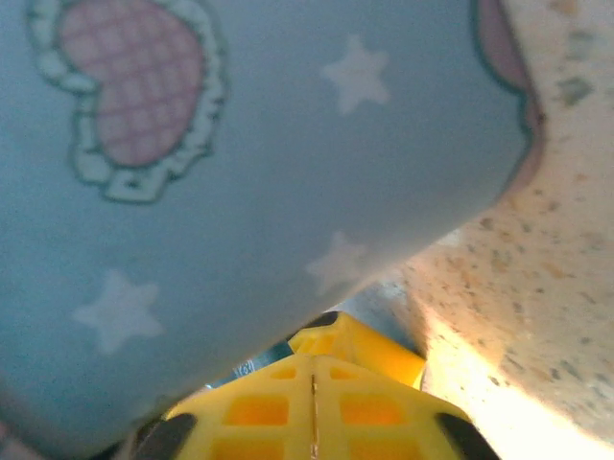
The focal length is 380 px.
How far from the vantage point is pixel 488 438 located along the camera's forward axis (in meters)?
0.113

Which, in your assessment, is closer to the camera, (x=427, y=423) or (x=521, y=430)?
(x=427, y=423)

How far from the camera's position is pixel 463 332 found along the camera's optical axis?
9.0cm

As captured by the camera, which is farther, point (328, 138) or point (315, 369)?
point (315, 369)

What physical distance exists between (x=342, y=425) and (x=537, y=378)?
0.040 meters

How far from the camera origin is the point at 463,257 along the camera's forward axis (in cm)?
7.3

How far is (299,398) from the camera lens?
0.226 ft

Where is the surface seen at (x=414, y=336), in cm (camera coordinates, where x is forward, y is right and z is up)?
(12.4, 3.5, -3.4)

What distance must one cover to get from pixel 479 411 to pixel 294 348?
0.065 meters

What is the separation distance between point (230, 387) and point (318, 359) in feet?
0.069

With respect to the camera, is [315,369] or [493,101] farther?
[315,369]

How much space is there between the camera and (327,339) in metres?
0.120

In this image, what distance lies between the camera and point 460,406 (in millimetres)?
120

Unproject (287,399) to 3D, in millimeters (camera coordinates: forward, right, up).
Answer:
(69, -4, -31)

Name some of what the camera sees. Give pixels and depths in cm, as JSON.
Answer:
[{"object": "speckled table", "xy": [566, 192], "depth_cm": 4.5}]

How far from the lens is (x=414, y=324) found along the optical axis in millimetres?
119

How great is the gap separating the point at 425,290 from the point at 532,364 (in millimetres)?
31

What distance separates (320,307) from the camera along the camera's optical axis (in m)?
0.052
